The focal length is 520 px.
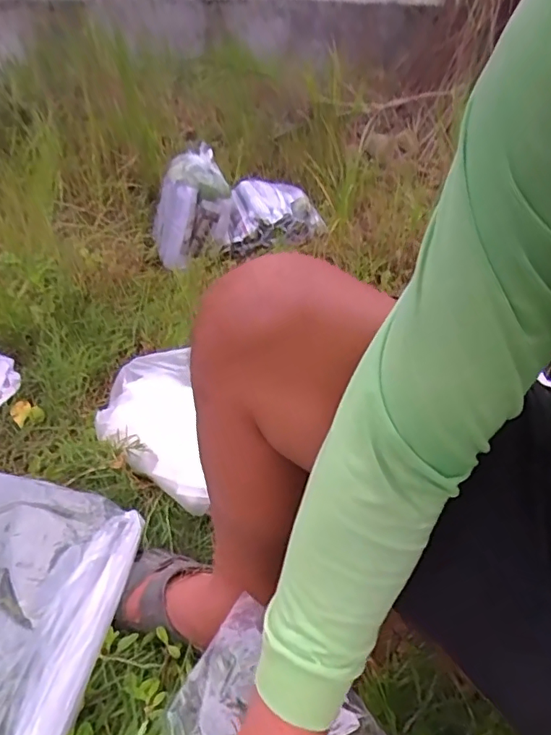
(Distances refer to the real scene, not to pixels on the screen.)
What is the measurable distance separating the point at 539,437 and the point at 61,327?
0.84 meters

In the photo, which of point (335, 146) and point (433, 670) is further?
point (335, 146)

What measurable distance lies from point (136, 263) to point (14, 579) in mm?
819

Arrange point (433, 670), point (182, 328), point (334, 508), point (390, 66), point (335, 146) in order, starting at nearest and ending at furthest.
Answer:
point (334, 508), point (433, 670), point (182, 328), point (335, 146), point (390, 66)

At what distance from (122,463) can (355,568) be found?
493 millimetres

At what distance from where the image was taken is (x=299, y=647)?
342 mm

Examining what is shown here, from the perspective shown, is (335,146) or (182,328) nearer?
(182,328)

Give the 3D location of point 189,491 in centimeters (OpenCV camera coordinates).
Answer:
(-12.0, 17.2, 72.2)

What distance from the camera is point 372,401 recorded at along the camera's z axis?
32.3 cm

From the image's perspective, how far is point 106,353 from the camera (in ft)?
3.19

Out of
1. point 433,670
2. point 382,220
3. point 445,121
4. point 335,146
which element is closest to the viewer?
point 433,670

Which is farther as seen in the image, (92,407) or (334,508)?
(92,407)

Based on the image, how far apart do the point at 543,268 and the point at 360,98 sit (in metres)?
2.01

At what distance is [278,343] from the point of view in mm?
364

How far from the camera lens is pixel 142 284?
1209mm

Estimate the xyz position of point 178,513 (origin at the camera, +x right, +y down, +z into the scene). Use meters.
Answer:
(-0.140, 0.212, 0.756)

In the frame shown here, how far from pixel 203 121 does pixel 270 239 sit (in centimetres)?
80.1

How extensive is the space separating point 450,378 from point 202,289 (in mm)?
942

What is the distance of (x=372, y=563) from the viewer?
0.33 m

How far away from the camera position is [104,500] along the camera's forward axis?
683 mm

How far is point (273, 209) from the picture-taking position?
147.2 centimetres

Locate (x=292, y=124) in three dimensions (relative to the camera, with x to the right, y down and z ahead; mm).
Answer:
(75, -1072, 2297)

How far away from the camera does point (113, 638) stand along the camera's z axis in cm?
59.3
